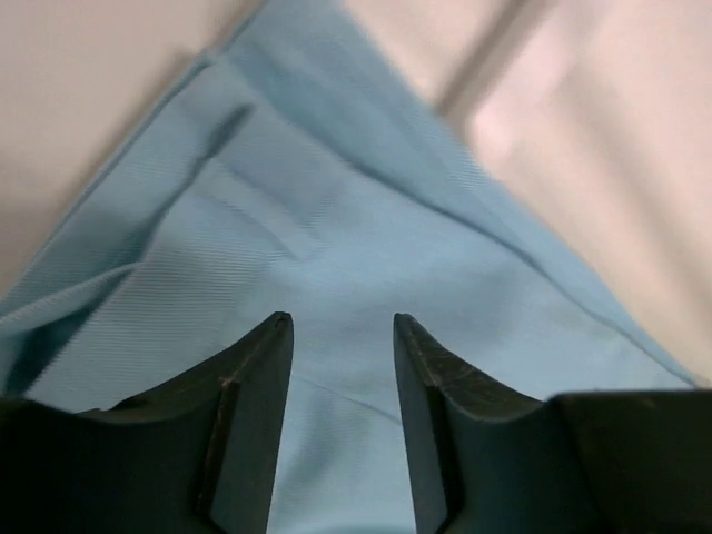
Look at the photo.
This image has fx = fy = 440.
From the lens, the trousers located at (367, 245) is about 7.9 inches away.
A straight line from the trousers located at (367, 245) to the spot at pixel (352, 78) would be 2.8 inches long.
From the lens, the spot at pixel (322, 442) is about 8.8 inches away.
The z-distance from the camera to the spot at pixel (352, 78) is 6.7 inches.
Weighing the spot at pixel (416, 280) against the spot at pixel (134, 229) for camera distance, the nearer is the spot at pixel (134, 229).
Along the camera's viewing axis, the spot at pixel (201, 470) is 2.5 inches out.
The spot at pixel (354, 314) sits 8.3 inches from the camera.
